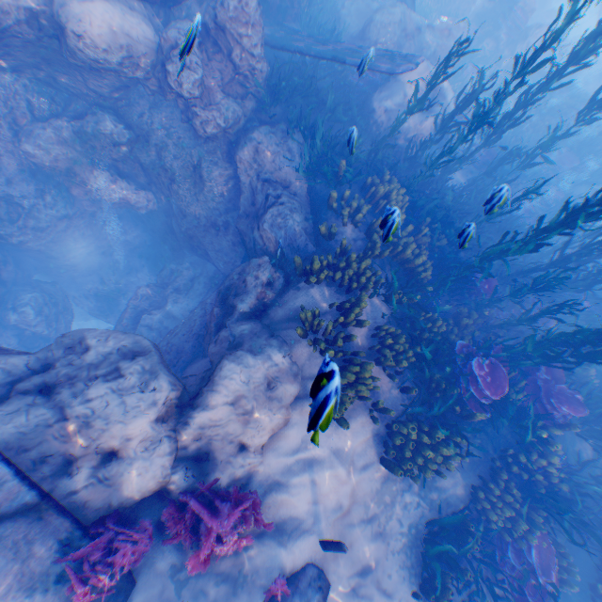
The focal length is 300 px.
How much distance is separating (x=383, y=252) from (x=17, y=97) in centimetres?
1121

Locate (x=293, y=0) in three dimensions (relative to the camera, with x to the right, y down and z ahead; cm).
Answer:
(-26, -1128, 1130)

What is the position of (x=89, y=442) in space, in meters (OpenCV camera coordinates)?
(-3.48, 2.34, 4.96)

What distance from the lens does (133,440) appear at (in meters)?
5.05

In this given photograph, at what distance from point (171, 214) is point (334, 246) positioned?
7123mm

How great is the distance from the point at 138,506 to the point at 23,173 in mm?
10582

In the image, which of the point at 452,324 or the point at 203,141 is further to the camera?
the point at 203,141

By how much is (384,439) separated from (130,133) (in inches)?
438

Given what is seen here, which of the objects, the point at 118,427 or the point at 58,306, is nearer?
the point at 118,427

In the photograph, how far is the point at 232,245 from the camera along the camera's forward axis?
10.7 meters

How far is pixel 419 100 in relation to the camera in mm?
7977

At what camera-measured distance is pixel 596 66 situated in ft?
73.1

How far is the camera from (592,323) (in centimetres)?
1063

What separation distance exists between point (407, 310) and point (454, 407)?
8.33 ft

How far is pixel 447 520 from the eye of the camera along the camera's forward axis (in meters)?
6.60

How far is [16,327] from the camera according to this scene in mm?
11969

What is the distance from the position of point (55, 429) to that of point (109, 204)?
867 centimetres

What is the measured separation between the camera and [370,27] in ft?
38.3

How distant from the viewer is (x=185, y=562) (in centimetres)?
480

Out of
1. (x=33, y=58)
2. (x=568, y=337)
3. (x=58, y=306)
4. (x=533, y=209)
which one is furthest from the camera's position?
(x=533, y=209)

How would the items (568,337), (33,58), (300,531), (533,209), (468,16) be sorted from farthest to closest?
(468,16), (533,209), (33,58), (568,337), (300,531)

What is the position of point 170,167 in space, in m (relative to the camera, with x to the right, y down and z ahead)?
(-4.25, -4.35, 9.83)

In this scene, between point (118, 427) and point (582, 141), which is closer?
point (118, 427)
